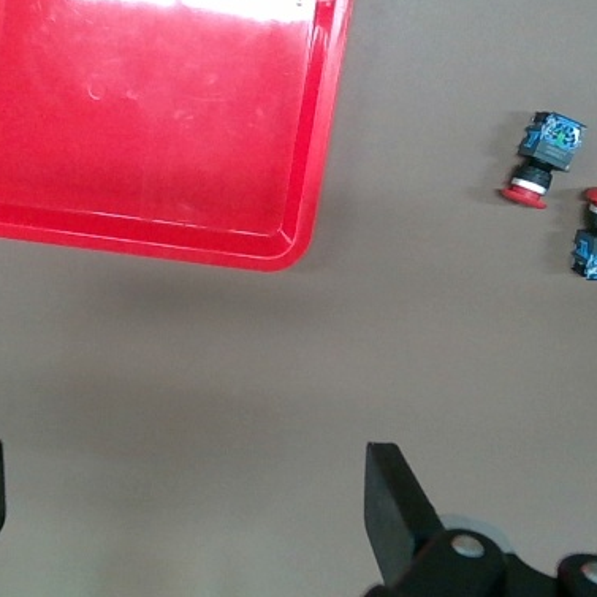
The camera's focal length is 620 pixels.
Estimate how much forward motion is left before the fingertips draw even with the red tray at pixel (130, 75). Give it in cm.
Approximately 37 centimeters
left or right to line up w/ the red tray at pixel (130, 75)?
Left
